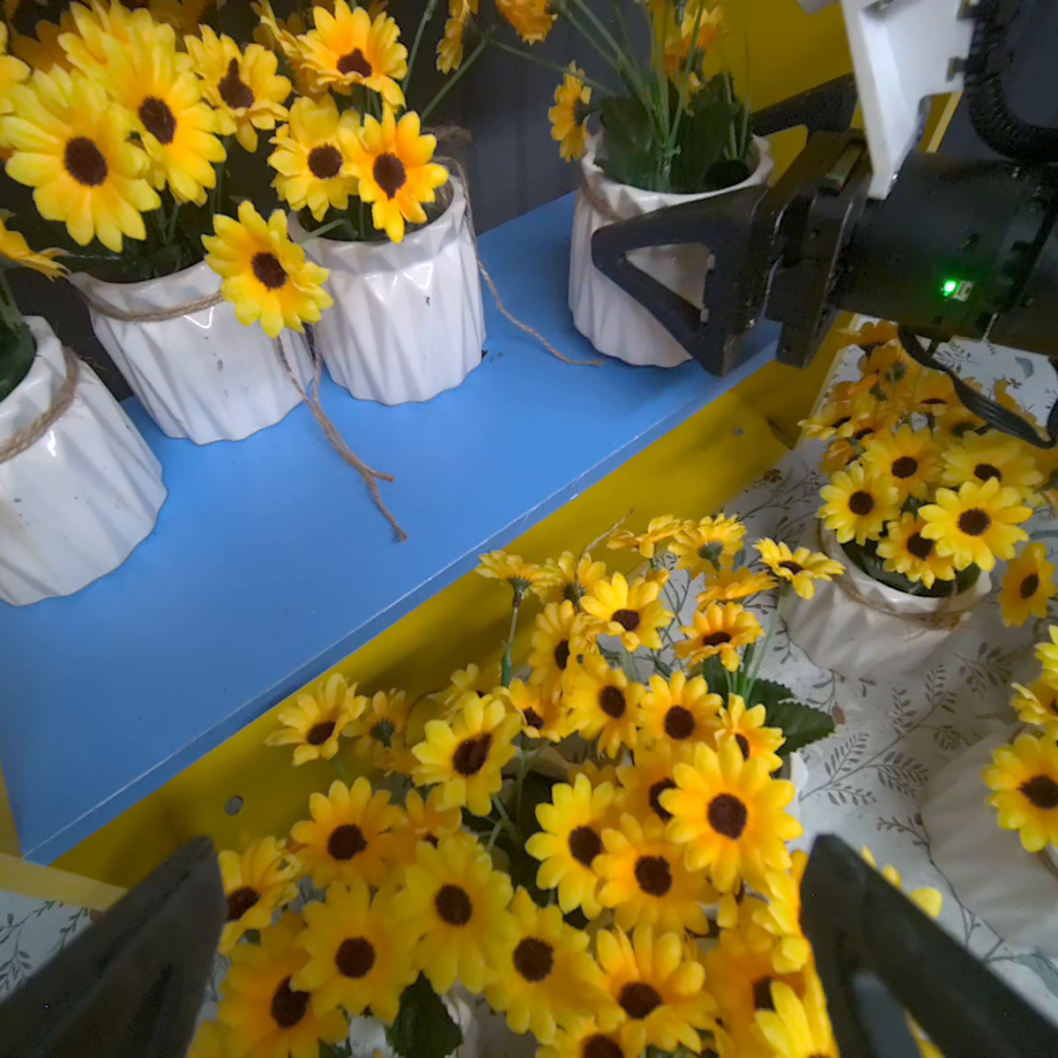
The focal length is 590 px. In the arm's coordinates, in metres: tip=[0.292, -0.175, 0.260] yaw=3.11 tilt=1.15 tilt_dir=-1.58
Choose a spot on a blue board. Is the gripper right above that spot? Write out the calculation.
Blue board: pixel (130, 674)
Going straight down, the gripper lands at: (523, 942)
Error right in the picture ≈ -0.154 m
Error up in the picture ≈ 0.084 m
Picture right, in the arm's axes = (cos(yaw), sin(yaw)) = (cos(3.11), sin(3.11)) = (-1.000, 0.032)
Picture up, in the arm's axes = (-sin(yaw), cos(yaw)) = (-0.032, -1.000)
Move = error right · picture right + error up · picture up = -0.154 · (-1.000, 0.032) + 0.084 · (-0.032, -1.000) = (0.151, -0.089) m
Goal = tip + move = (0.292, -0.175) + (0.151, -0.089) = (0.443, -0.264) m
Distance to move = √(0.151² + (-0.089)²) = 0.175 m
Lined up (within 0.02 m)? 0.175 ≥ 0.02, so no
